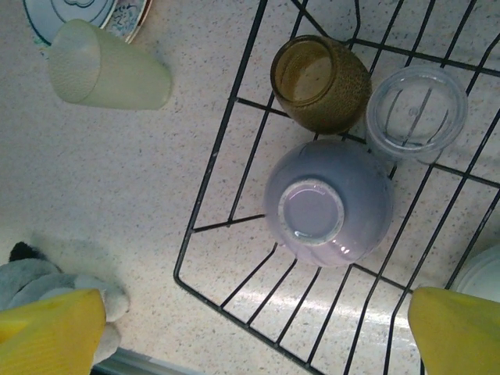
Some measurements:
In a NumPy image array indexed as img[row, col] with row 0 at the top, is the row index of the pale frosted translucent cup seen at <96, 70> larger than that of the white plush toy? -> no
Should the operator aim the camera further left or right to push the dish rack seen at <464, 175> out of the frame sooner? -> left
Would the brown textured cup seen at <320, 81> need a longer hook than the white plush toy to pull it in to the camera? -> no
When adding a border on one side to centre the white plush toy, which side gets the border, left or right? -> left
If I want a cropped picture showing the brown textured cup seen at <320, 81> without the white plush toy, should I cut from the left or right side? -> left
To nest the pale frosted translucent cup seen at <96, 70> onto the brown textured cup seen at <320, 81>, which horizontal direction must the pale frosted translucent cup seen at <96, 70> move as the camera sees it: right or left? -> right
